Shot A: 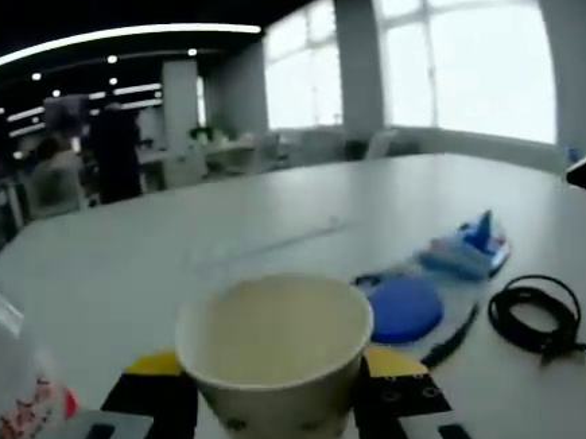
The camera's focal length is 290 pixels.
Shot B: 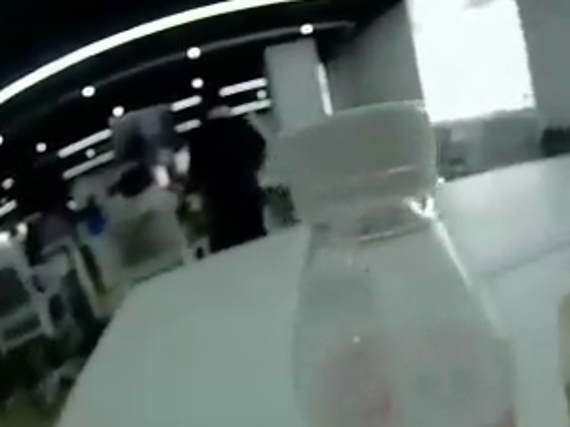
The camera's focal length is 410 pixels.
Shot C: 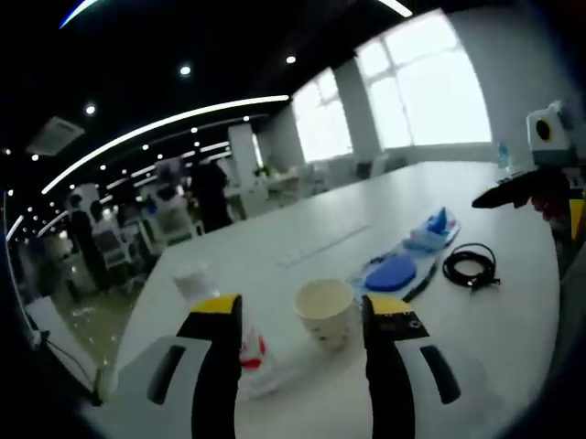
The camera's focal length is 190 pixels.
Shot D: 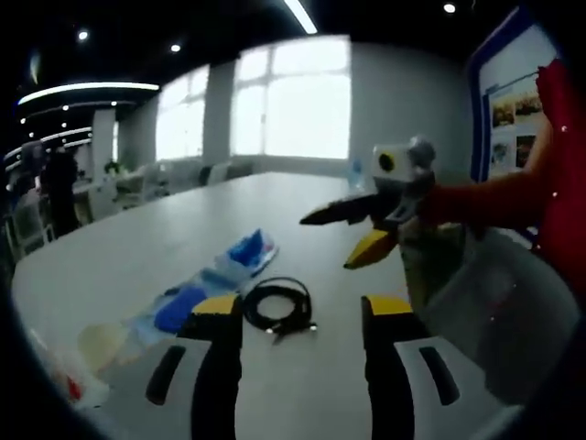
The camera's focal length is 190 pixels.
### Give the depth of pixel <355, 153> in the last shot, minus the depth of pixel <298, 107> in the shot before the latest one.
-1986 millimeters

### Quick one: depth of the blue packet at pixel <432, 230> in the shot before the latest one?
Approximately 371 millimeters

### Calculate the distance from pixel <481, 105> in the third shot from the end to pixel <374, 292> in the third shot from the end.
Approximately 4015 millimeters

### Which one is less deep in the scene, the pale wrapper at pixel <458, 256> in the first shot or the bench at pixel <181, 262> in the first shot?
The pale wrapper

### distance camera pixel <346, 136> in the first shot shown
Approximately 2699 millimeters

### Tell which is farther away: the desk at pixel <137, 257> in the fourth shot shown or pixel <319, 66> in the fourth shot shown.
Pixel <319, 66> in the fourth shot shown

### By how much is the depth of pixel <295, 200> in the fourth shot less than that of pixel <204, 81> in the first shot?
4792 millimeters

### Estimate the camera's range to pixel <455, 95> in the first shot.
Approximately 2036 millimeters

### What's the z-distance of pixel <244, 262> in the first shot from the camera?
Approximately 367 millimeters

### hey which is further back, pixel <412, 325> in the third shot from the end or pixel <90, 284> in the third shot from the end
Pixel <90, 284> in the third shot from the end

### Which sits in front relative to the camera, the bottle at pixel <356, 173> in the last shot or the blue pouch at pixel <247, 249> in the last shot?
The blue pouch

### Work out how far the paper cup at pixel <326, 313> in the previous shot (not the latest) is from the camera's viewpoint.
Approximately 196 millimeters

